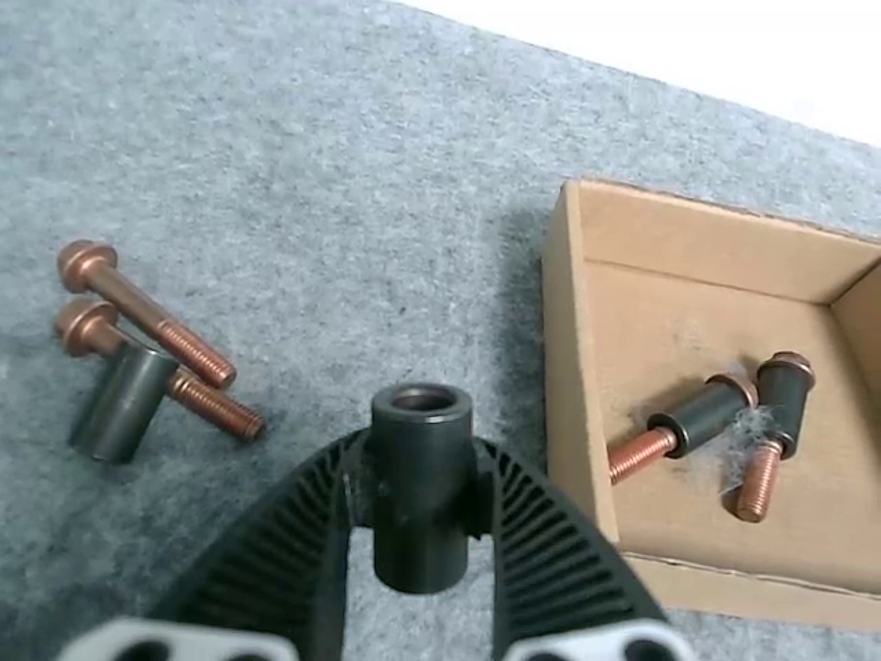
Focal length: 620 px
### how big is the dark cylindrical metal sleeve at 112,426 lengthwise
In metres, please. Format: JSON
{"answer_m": 0.033}

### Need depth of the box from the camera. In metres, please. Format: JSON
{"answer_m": 0.280}

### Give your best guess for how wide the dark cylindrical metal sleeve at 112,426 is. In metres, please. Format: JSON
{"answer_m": 0.018}

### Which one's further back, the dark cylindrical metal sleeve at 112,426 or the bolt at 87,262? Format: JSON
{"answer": "bolt"}

